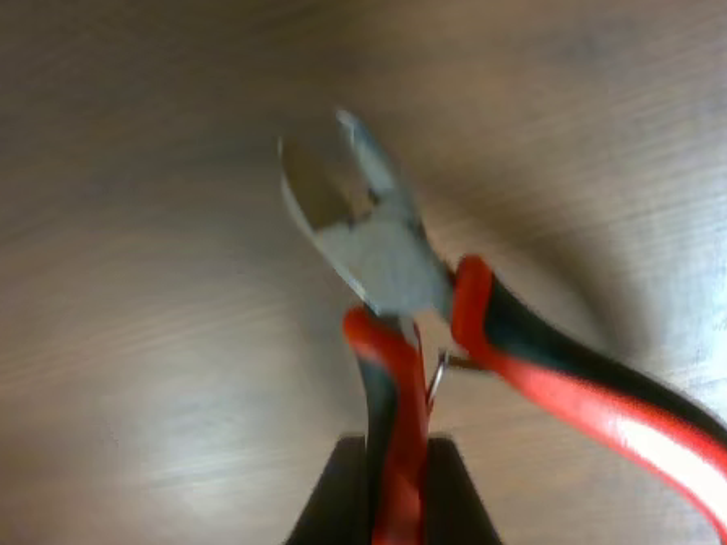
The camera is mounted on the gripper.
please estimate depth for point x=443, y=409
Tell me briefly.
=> From the lens, point x=443, y=409 is about 13.9 cm away.
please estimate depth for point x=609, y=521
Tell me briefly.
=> From the lens, point x=609, y=521 is about 14.3 cm away.
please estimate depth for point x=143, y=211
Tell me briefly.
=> From the lens, point x=143, y=211 is about 13.4 cm away.
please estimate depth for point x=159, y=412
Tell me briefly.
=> From the lens, point x=159, y=412 is about 16.4 cm away.
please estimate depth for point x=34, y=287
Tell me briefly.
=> From the lens, point x=34, y=287 is about 15.4 cm away.
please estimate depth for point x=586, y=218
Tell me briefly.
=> From the lens, point x=586, y=218 is about 10.9 cm away.
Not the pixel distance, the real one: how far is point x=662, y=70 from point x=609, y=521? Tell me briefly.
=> Measured in 3D, the distance from point x=662, y=70 to point x=609, y=521 is 11.9 cm.
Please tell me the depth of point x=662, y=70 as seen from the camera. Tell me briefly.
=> Relative to the camera, point x=662, y=70 sits at a depth of 9.4 cm.
